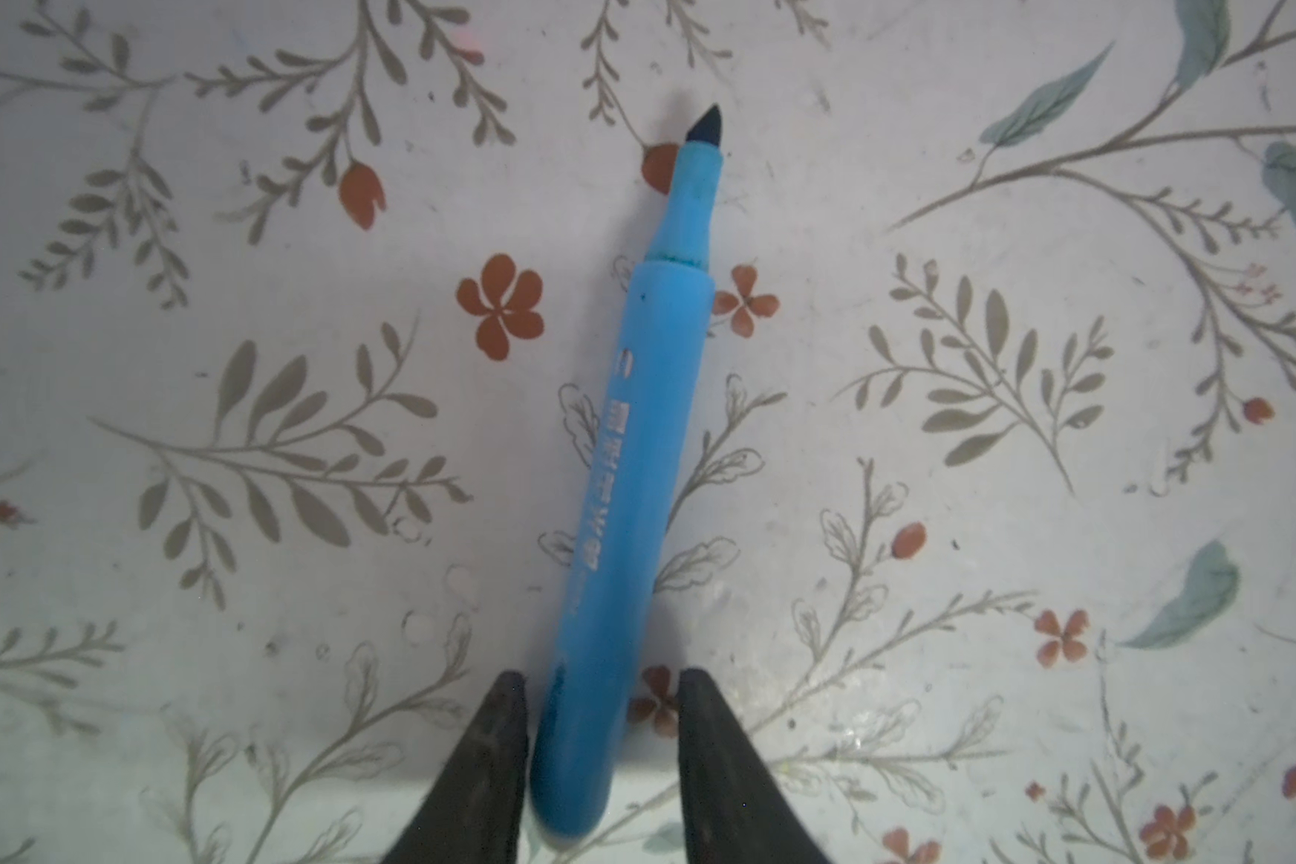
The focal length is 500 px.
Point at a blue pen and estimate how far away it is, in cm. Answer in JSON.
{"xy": [672, 286], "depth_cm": 8.2}
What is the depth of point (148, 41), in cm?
8.7
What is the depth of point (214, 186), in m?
0.09
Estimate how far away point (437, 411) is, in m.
0.09
